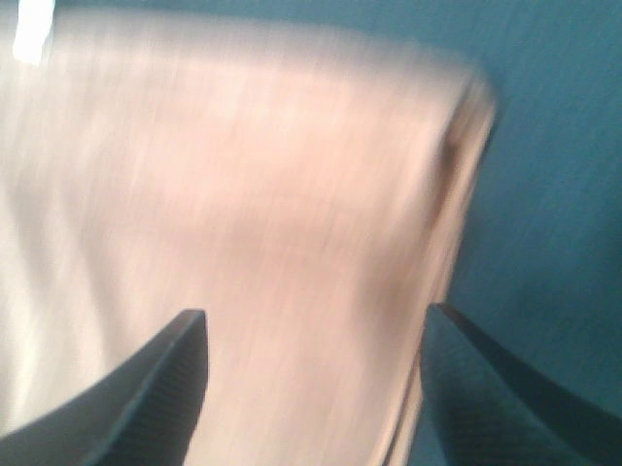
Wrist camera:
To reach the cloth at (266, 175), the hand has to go left.
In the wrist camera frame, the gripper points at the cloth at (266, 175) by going up.
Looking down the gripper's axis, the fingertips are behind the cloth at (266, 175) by nine centimetres.
